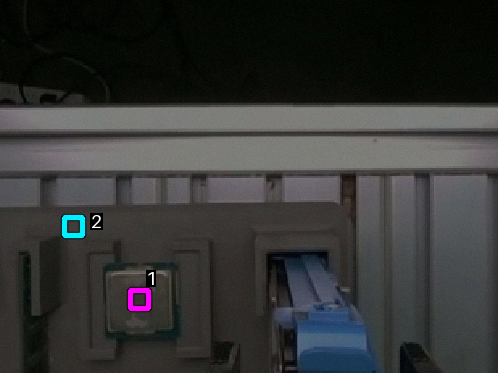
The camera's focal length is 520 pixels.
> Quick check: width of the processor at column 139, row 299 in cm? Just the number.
3.6
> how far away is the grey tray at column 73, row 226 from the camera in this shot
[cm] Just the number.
26.3
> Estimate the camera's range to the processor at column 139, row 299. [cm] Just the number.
25.3
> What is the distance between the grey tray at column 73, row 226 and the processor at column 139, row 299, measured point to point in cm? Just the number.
5.2
